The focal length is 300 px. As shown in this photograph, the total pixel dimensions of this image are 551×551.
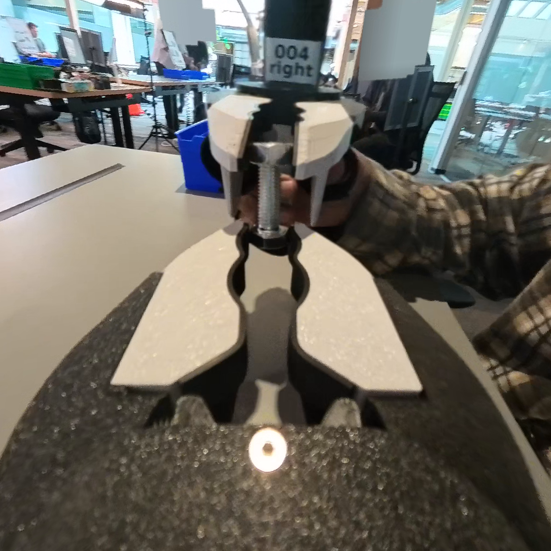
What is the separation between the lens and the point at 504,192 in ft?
1.091

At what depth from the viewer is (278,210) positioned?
12.0cm

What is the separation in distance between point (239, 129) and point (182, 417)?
0.326 feet

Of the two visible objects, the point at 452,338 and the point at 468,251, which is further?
the point at 468,251

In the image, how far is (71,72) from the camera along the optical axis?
241.3 cm

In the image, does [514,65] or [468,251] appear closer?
[468,251]

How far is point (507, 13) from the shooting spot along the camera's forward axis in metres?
2.953

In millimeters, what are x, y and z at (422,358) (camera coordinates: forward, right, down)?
(72, 35, 19)

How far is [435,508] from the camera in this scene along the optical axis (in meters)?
0.048

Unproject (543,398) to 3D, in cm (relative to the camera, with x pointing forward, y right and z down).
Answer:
(24.6, 21.1, 9.5)

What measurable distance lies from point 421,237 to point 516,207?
0.364ft

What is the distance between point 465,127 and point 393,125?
3021 mm

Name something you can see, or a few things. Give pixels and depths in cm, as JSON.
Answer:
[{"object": "grey tabletop", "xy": [33, 276], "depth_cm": 30.6}]

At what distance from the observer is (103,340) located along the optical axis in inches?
2.88

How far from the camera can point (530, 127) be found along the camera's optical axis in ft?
9.477

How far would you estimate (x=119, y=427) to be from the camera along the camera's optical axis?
0.191 ft

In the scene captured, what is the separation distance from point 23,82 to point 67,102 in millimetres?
240

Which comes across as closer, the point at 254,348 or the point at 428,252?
the point at 254,348
